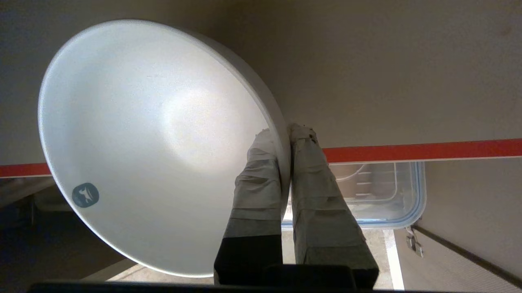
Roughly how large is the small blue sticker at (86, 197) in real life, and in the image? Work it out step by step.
Physical span ~ 1.2 cm
Endpoints: (81, 184), (90, 206)
Span in the image = sqrt((90 - 81)**2 + (206 - 184)**2) = 24 px
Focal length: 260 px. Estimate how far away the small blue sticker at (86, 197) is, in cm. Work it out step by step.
Distance = focal length * physical span / span in the image = 260 * 1.2 / 24 = 13.0 cm
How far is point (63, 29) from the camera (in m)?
0.22
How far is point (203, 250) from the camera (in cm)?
13.9
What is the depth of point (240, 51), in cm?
19.2
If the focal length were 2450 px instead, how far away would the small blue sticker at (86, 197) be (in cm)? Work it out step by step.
Distance = focal length * physical span / span in the image = 2450 * 1.2 / 24 = 122.5 cm
